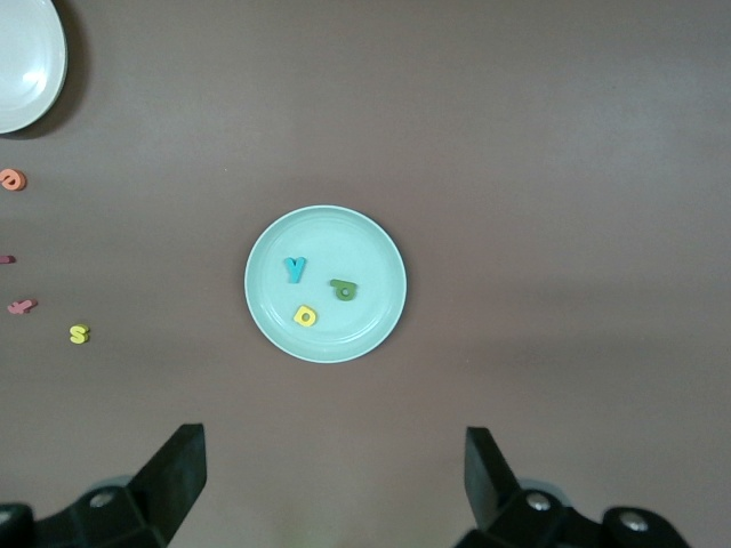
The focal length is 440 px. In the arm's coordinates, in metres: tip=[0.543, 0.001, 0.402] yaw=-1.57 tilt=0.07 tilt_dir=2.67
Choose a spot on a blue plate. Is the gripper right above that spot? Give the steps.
Blue plate: at (326, 307)
Going straight down, the gripper lands at: (366, 268)
Gap right in the picture ~ -0.052 m
Gap up in the picture ~ -0.051 m
Picture right, in the arm's axes = (cos(yaw), sin(yaw)) = (cos(-1.57), sin(-1.57)) = (0.001, -1.000)
Picture up, in the arm's axes = (-sin(yaw), cos(yaw)) = (1.000, 0.001)
Move = gap right * picture right + gap up * picture up = -0.052 * (0.001, -1.000) + (-0.051) * (1.000, 0.001) = (-0.051, 0.052) m
Target = tip + move = (0.543, 0.001) + (-0.051, 0.052) = (0.492, 0.053) m
Length of the move = sqrt((-0.051)**2 + 0.052**2) = 0.073 m
Lined up (within 0.02 m)? 0.073 >= 0.02, so no
